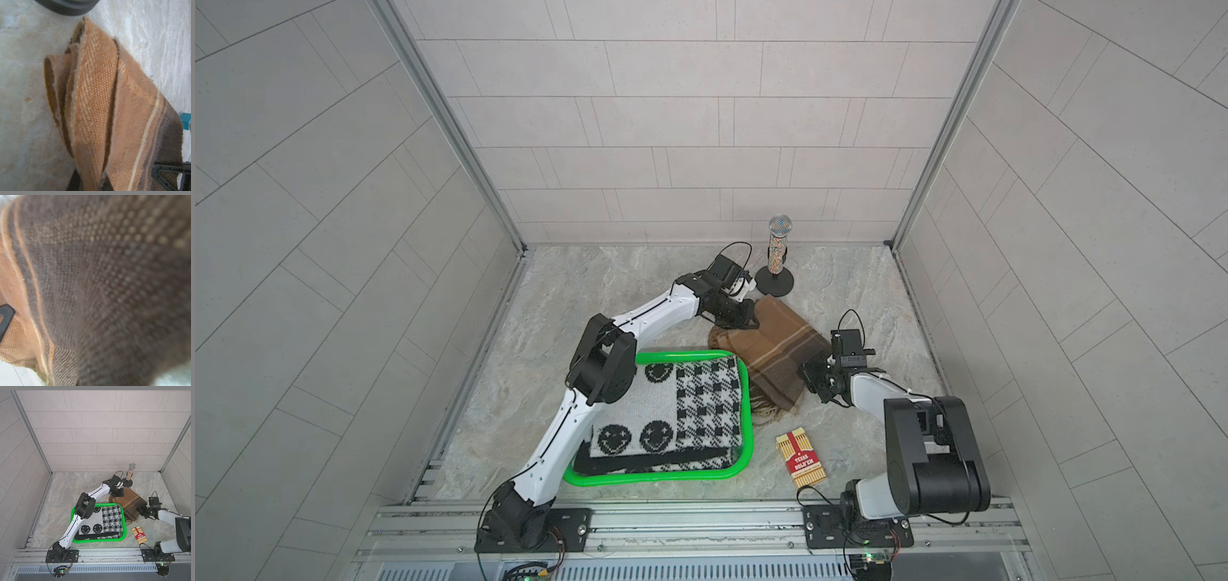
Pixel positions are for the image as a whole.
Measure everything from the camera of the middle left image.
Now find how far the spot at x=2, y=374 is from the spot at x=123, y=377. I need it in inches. 36.3
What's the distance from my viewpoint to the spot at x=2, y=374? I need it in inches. 25.5
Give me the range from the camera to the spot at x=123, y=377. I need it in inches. 2.4
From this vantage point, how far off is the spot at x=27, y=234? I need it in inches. 2.6
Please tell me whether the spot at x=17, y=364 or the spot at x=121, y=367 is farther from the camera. spot at x=17, y=364
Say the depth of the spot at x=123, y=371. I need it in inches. 2.4
